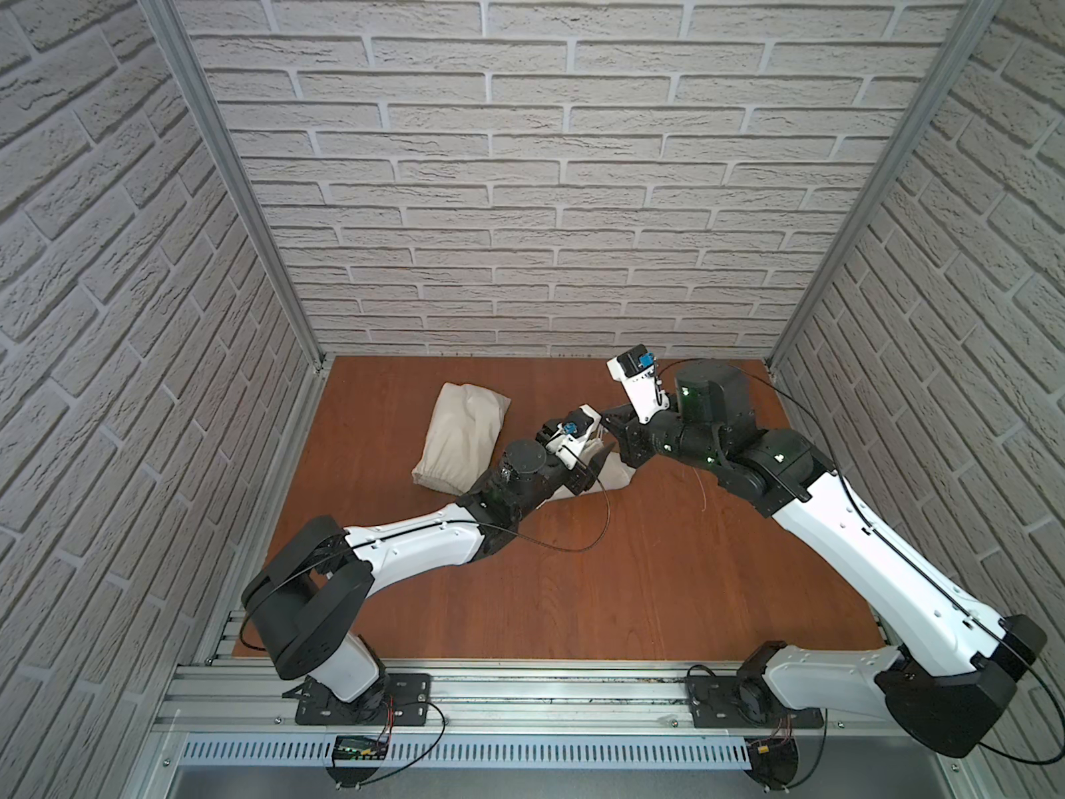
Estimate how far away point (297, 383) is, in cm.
119.6
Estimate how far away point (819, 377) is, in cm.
109.3
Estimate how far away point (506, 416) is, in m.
1.109
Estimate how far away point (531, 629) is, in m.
0.828
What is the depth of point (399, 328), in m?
1.203
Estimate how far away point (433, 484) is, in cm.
98.6
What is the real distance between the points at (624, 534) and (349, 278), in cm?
81.3
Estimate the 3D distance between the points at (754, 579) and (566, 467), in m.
0.467
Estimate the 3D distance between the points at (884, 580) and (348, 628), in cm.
49.1
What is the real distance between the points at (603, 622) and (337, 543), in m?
0.531
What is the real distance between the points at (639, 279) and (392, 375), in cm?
63.6
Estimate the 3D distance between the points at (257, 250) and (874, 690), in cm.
120.1
